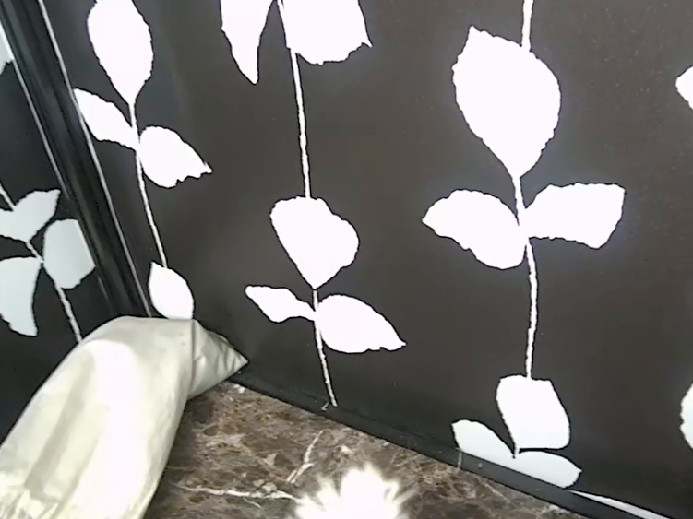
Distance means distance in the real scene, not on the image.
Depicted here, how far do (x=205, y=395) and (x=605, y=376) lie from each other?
46.6 centimetres

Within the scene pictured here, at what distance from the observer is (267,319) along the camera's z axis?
73.9 cm

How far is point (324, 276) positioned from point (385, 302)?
7.2cm

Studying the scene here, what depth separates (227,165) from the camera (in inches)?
25.58

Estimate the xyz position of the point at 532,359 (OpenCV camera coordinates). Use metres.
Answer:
(0.176, 0.088, 0.557)

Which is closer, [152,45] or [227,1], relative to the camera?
[227,1]

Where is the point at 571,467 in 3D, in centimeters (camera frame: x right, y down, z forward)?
(23.1, 19.8, 59.7)

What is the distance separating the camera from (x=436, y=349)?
619 mm

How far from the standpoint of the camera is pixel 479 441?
2.129 ft

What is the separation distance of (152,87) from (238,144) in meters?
0.104

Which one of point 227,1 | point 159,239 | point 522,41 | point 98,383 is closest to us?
point 522,41

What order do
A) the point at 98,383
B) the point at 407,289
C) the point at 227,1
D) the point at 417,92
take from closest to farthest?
the point at 417,92, the point at 227,1, the point at 407,289, the point at 98,383

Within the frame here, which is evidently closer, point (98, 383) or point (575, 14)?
point (575, 14)

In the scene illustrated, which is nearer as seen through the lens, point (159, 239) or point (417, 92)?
point (417, 92)

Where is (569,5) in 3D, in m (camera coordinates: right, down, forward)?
(0.149, -0.155, 0.399)

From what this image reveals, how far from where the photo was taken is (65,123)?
28.88 inches

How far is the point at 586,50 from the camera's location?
15.98 inches

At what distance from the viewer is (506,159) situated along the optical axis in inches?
18.78

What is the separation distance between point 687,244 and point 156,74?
0.503 meters

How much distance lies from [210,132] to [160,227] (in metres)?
0.170

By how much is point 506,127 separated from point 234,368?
468 mm

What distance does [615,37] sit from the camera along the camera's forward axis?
39.2 cm

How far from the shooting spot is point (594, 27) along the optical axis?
0.397 metres
